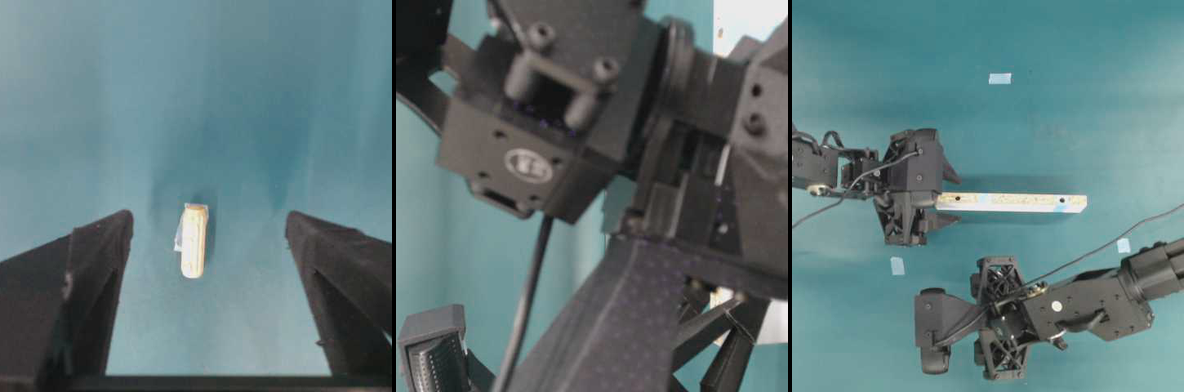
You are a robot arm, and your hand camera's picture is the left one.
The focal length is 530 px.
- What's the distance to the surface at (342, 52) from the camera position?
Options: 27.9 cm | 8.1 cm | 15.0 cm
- 15.0 cm
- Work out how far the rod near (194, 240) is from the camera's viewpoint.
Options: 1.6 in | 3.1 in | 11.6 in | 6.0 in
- 6.0 in
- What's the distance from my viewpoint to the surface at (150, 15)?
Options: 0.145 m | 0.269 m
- 0.145 m
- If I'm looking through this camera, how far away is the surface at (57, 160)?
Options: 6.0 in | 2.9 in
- 6.0 in
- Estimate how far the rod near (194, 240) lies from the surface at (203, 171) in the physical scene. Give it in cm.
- 2.0 cm
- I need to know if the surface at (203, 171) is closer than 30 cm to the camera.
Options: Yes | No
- Yes
